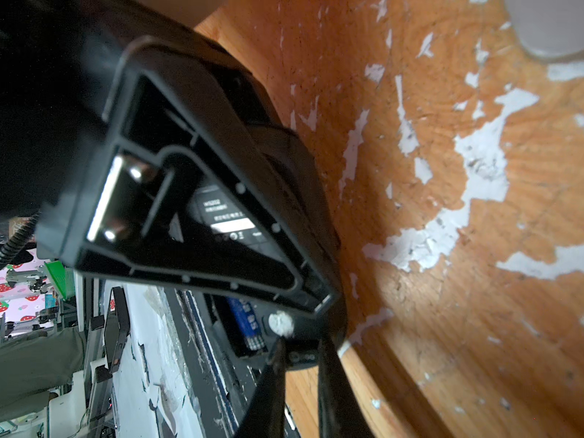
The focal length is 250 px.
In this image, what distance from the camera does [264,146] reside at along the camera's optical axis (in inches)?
3.09

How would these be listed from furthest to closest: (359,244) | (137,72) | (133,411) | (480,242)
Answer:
(133,411)
(359,244)
(480,242)
(137,72)

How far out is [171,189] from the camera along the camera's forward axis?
0.235 feet

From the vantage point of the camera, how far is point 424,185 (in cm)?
8.7

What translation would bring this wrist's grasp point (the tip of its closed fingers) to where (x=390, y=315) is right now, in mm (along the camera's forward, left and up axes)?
(0, -34, 13)

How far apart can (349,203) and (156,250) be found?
77mm

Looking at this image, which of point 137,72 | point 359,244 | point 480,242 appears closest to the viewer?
point 137,72

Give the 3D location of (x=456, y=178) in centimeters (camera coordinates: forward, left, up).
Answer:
(7.9, -5.5, 1.3)

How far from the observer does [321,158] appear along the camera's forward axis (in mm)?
121

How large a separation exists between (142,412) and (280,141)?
469mm

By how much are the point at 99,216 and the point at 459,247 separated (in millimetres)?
107

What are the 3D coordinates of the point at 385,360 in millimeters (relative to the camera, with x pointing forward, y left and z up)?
(98, -38, -53)

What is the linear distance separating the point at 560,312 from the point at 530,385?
22 mm

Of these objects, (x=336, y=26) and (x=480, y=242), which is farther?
(x=336, y=26)

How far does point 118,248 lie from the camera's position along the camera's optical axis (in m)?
0.07

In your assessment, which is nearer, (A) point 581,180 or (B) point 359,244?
(A) point 581,180

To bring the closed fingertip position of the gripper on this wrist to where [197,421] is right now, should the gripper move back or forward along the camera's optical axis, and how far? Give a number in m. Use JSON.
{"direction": "forward", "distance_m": 0.133}

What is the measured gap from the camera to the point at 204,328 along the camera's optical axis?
21.8 cm

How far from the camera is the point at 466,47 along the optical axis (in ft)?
0.25

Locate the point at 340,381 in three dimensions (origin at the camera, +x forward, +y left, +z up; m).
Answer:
(0.073, -0.015, -0.045)

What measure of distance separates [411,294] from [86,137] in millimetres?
107

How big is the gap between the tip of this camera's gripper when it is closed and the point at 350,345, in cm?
2.6

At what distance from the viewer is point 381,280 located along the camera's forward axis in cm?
9.9

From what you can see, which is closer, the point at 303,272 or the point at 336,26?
the point at 303,272

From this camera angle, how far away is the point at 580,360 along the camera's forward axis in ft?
0.20

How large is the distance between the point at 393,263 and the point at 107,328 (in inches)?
23.27

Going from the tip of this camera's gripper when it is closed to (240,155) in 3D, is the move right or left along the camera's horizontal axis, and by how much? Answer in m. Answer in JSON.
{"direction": "left", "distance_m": 0.019}
